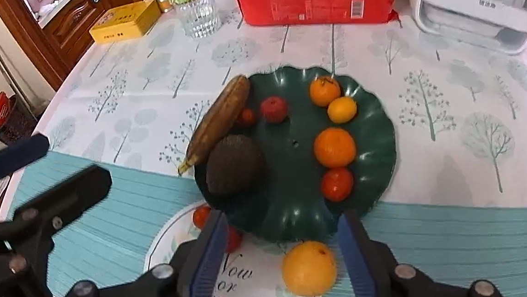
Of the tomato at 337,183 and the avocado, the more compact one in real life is the tomato.
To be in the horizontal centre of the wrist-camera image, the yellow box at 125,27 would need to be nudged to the right.
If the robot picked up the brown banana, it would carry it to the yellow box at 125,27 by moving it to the left in the frame.
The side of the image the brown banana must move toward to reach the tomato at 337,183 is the right.
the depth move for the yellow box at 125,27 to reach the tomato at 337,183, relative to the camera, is closer
